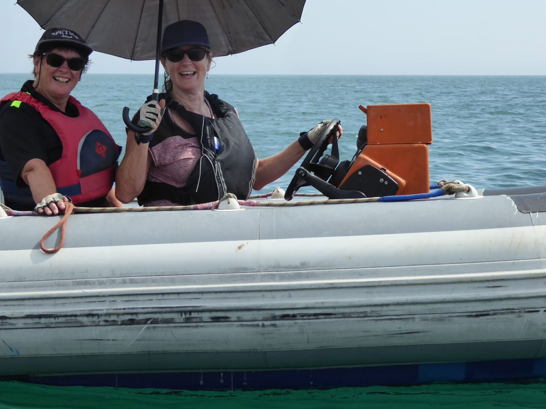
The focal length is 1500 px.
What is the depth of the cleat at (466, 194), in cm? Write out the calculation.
Opposite edges: (454, 196), (482, 196)
Real size ≈ 7.9 cm
Size in the image = 482 - 454 = 28 px
Depth = focal length * real size / size in the image = 1500 * 7.9 / 28 = 423.2 cm
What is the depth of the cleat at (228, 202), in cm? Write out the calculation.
Opposite edges: (217, 206), (240, 206)
Real size ≈ 6.6 cm
Size in the image = 240 - 217 = 23 px
Depth = focal length * real size / size in the image = 1500 * 6.6 / 23 = 430.4 cm
